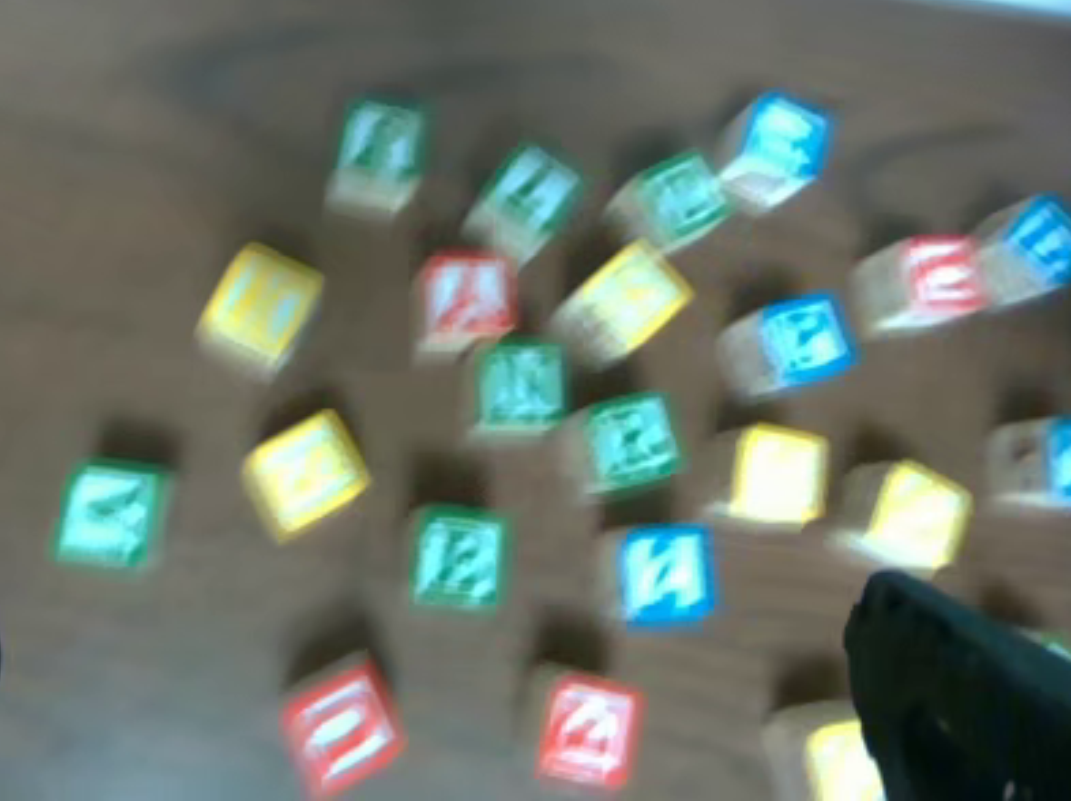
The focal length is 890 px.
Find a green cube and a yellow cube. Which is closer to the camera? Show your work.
Green cube: pixel (115, 497), depth ≈ 28.6 cm
Yellow cube: pixel (636, 295), depth ≈ 32.8 cm
Compare the depths: 28.6 < 32.8
Closer: green cube
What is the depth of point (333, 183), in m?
0.34
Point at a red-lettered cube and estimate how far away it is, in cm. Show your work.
Pixel: (339, 717)
Opposite edges: (292, 751), (389, 702)
Apparent size = √((389 − 292)² + (751 − 702)²) = 109 px
True size ≈ 3.4 cm
Distance from the camera = focal length × true size / apparent size = 890 × 3.4 / 109 = 27.8 cm
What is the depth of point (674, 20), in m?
0.40
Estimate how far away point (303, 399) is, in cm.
33.3
